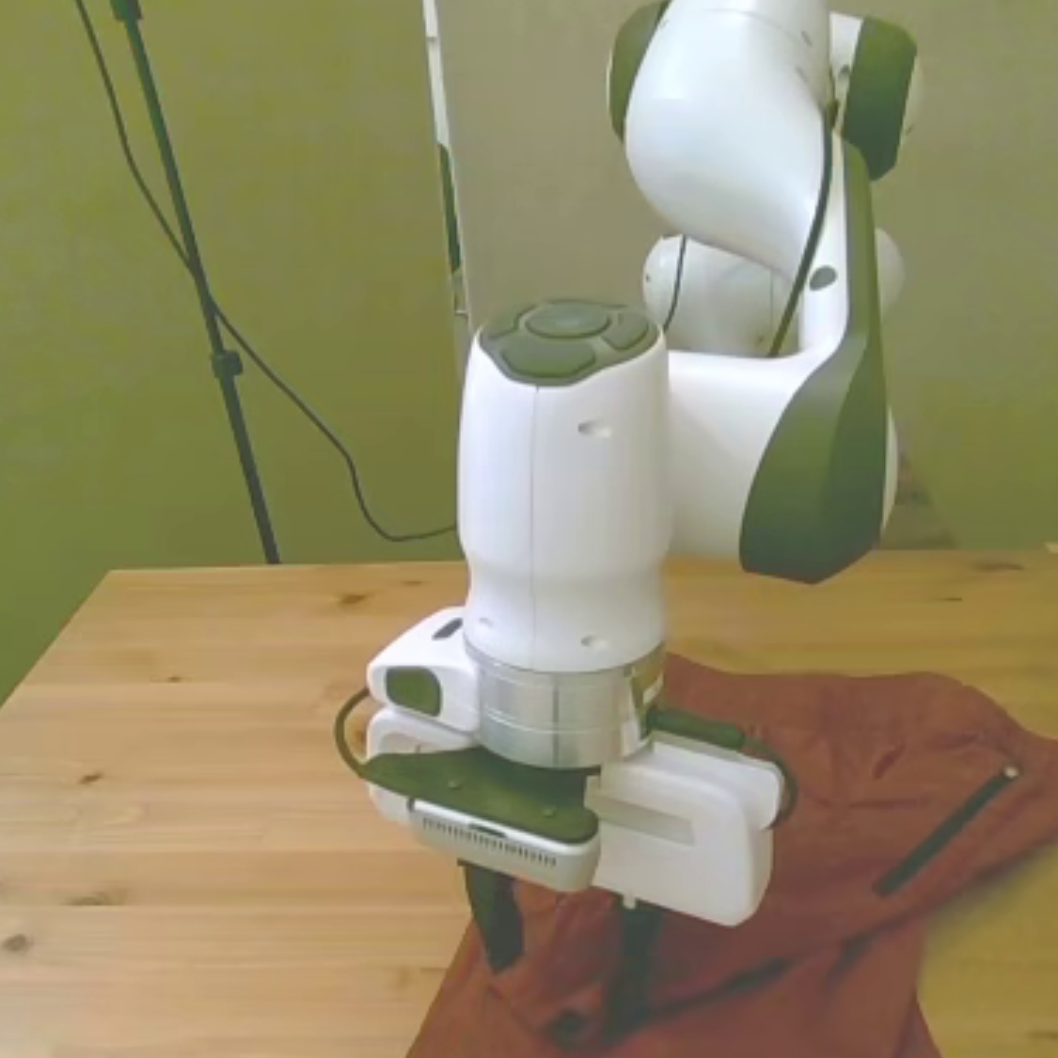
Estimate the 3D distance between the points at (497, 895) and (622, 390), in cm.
27.6
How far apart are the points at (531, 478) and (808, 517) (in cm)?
12.8
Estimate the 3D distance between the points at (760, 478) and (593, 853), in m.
0.184
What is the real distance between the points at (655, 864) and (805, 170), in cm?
34.8
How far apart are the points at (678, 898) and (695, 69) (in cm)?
42.0
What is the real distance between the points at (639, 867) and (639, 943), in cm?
5.5
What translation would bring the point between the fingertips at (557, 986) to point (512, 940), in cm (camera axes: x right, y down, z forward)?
-2.4, -2.2, 0.5
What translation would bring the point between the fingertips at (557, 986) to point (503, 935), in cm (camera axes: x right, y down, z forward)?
-2.8, -2.9, -0.7
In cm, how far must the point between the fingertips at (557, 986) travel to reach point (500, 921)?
4.9
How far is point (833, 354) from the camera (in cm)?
49.8
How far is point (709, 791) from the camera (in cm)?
46.7
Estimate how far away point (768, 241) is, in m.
0.594
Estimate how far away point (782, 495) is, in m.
0.470
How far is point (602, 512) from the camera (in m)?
0.415
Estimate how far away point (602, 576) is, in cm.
42.8
